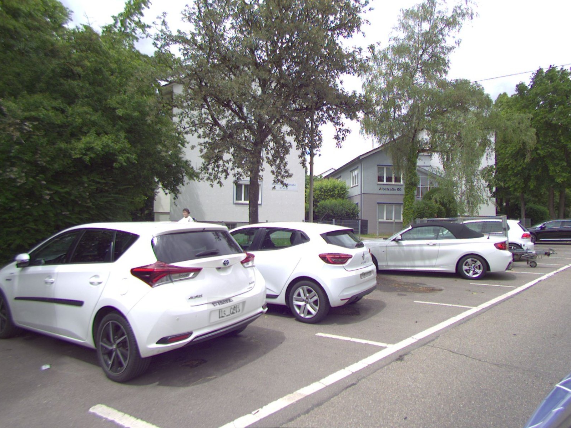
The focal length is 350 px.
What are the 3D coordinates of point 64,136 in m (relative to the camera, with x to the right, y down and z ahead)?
(-6.70, -2.26, 10.69)

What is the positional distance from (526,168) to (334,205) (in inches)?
740

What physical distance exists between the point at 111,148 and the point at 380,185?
25.8 meters

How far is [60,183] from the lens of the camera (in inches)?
433

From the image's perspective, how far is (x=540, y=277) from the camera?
880 centimetres

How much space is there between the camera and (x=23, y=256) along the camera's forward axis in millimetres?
4312

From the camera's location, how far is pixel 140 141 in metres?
14.0

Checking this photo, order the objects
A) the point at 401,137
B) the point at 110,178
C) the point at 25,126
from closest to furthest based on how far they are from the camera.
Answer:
the point at 25,126, the point at 110,178, the point at 401,137

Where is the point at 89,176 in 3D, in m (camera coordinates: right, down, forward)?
(-6.27, -1.15, 11.30)

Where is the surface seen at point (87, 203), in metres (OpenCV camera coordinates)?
(-6.24, -0.32, 11.12)

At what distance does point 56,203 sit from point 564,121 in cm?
3599

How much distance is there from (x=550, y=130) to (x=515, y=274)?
1127 inches

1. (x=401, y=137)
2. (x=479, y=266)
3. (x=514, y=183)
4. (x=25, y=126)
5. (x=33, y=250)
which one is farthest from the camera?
(x=514, y=183)

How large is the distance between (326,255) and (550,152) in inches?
1349

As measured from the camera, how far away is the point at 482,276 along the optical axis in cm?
875

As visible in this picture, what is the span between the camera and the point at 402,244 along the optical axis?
9.54 metres

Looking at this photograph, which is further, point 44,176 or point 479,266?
point 44,176

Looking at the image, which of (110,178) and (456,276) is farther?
(110,178)

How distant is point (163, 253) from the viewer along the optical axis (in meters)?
3.30

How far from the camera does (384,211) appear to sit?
32.7 m

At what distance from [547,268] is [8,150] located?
52.8ft

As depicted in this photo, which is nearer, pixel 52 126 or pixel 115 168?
pixel 52 126

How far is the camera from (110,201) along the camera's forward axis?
11957 millimetres
